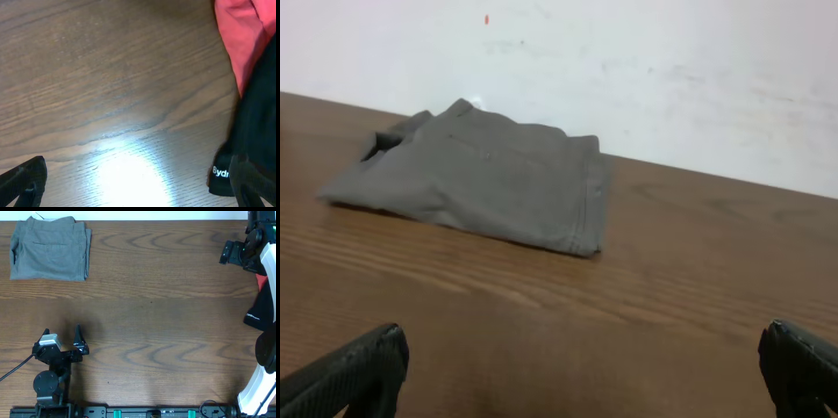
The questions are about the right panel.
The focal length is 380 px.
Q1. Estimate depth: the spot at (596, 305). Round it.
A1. 33 centimetres

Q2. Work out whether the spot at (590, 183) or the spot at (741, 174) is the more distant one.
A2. The spot at (741, 174)

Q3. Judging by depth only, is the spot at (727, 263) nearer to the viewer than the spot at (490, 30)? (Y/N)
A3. Y

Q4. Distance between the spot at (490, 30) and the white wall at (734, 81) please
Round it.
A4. 36 centimetres

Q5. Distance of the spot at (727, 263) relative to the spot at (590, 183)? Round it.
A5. 19 centimetres

